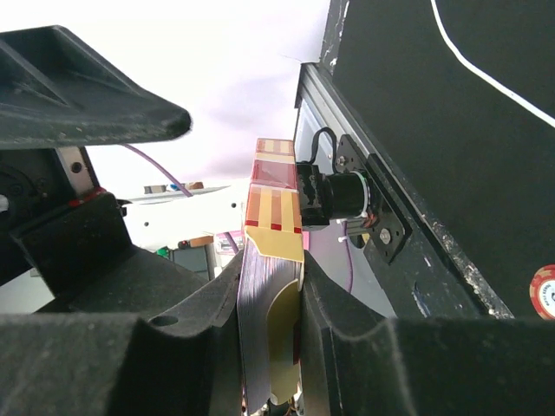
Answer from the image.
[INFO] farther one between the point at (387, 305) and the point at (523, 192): the point at (387, 305)
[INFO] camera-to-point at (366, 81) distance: 444 millimeters
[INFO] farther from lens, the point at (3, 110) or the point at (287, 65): the point at (287, 65)
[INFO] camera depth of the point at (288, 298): 99 millimeters
